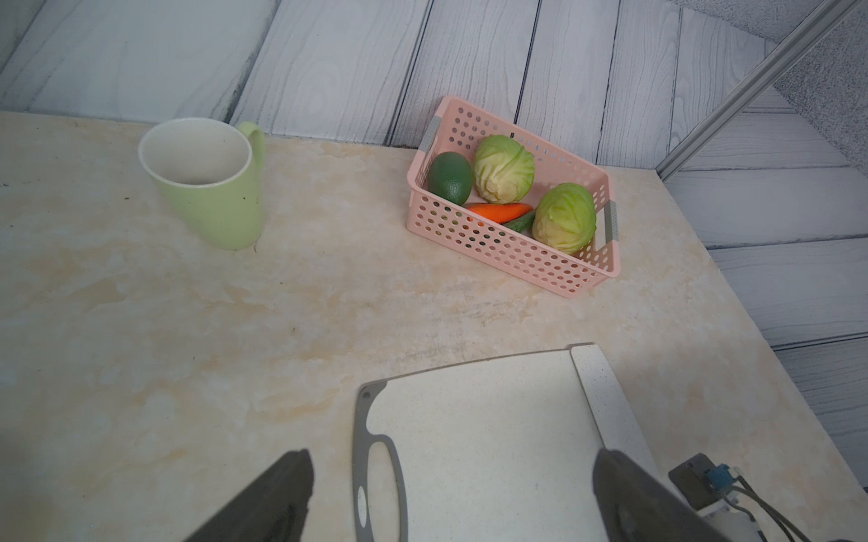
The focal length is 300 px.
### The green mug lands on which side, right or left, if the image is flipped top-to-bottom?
left

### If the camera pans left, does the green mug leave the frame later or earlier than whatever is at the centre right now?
later

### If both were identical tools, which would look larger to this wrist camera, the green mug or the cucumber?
the green mug

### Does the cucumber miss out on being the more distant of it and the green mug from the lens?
no

